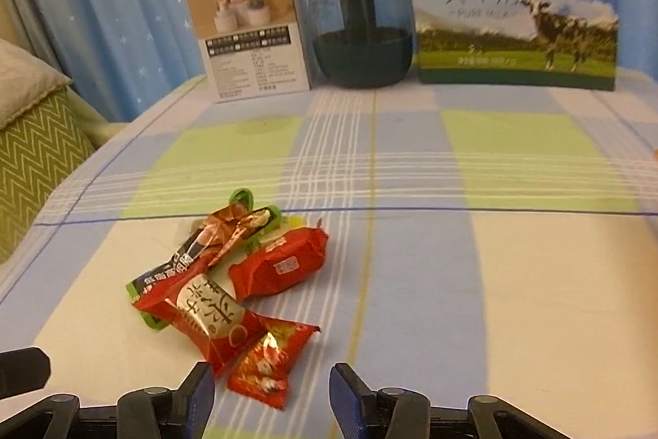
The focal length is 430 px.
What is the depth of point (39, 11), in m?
1.07
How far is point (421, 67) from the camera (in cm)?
44.9
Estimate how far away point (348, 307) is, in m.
0.24
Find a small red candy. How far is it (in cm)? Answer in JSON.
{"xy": [269, 364], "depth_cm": 20.4}
